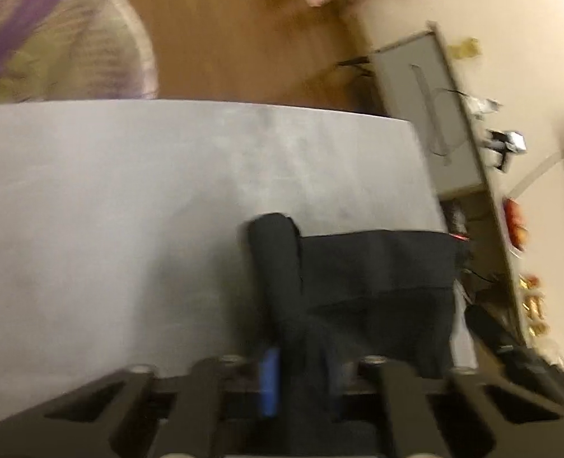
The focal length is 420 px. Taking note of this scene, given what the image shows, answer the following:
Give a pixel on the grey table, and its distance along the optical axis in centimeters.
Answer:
(48, 230), 12.1 centimeters

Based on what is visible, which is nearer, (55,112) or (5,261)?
(5,261)

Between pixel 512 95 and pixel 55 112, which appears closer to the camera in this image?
pixel 55 112

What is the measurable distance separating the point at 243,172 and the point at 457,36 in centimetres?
181.6

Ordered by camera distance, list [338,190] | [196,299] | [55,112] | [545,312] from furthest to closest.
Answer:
[545,312]
[338,190]
[196,299]
[55,112]

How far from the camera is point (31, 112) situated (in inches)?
4.83

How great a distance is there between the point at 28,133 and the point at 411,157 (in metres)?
0.418

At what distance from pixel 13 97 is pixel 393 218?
0.482 meters

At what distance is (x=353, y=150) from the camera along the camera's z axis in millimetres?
333

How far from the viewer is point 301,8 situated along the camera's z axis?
1554 millimetres

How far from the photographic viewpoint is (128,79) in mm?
405

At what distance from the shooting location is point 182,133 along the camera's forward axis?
0.182m

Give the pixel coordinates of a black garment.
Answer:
[378, 280]

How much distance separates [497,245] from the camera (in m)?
1.593

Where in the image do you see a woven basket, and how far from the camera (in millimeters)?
[20,34], 371 millimeters

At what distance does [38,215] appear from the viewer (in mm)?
119

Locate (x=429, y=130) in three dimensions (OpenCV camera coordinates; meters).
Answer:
(0.543, -0.368, 1.453)

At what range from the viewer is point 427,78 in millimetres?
1420

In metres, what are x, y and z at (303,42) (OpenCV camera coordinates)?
(0.075, -0.710, 1.484)

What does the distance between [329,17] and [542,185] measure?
1.219m
